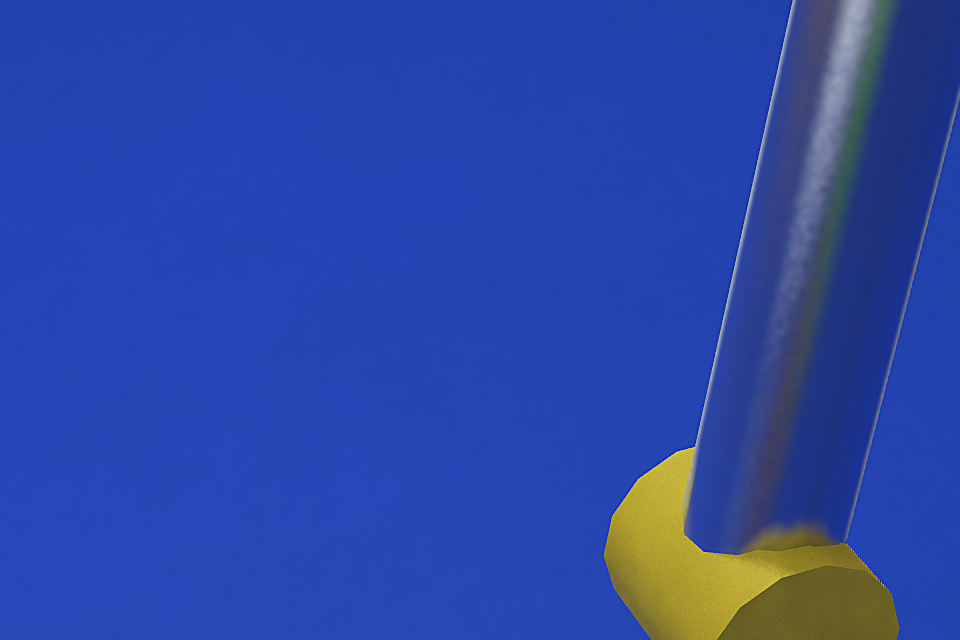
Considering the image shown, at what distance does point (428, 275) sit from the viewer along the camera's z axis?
108.3cm

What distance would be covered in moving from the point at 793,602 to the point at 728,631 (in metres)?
0.019

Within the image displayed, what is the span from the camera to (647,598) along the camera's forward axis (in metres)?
0.670

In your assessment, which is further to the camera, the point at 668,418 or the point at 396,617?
the point at 668,418

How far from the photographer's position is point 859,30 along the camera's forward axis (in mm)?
582

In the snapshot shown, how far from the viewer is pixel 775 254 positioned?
2.015 ft

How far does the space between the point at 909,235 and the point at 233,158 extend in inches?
24.31

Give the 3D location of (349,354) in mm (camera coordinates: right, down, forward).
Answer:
(-54, 14, 1033)

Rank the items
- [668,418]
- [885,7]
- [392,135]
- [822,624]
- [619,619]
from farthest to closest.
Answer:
[392,135]
[668,418]
[619,619]
[822,624]
[885,7]

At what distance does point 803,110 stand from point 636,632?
315 millimetres

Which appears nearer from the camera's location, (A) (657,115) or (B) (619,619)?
(B) (619,619)

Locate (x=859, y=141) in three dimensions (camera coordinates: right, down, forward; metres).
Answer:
(0.090, -0.042, 0.594)

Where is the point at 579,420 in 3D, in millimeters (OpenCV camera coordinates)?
(39, 39, 982)

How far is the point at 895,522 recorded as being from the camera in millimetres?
914

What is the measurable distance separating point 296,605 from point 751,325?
0.315 m

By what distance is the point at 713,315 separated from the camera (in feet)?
3.419

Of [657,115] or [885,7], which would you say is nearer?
[885,7]

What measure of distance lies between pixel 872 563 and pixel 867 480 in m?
0.051

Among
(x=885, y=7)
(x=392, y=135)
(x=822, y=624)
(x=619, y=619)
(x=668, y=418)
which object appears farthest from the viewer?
(x=392, y=135)

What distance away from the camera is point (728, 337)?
0.635m

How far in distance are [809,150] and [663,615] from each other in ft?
0.449

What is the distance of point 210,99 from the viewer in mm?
1239

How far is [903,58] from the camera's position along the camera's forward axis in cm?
58.4
